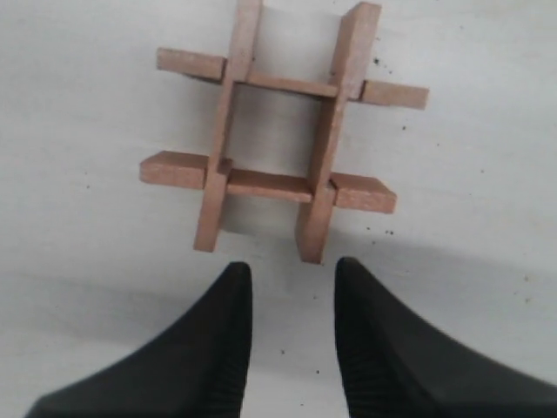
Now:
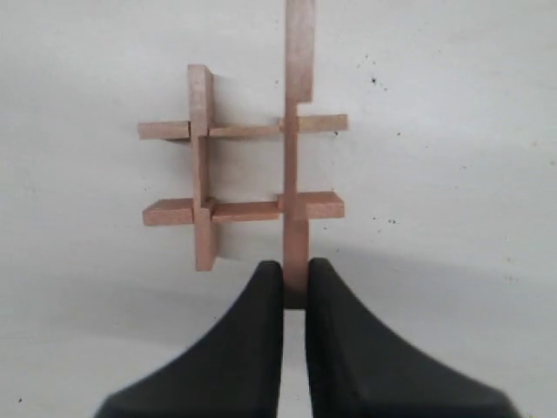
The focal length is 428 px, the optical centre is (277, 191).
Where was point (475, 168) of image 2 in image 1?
[502, 170]
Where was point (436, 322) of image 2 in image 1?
hidden
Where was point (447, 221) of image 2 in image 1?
[463, 233]
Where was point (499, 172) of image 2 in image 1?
[531, 176]
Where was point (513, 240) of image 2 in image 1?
[541, 257]
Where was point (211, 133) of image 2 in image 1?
moved
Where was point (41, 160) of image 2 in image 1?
out of view
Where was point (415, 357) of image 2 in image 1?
on the gripper
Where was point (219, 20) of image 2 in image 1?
out of view
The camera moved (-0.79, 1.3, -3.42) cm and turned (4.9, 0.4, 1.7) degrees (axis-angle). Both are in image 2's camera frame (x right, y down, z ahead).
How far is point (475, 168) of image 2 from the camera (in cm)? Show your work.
Same point in image 1: (502, 170)
Lens distortion: small
With the camera's turn undone = (502, 170) rotated by (-4.9, -0.4, -1.7) degrees = (498, 200)
Disparity in y = 200 − 168 = 32 px
Pixels from centre = 200 − 191 = 9 px
Depth = (focal length × move down − pixels from centre × move ahead) / disparity = (428 × 1.3 − 9 × (-3.42)) / 32 = (556.4 − (-30.78)) / 32 = 587.18 / 32 = 18.3 cm
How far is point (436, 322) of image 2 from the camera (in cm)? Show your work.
Same point in image 1: hidden, so can't triangulate
Estimated depth ≈ 19.5 cm
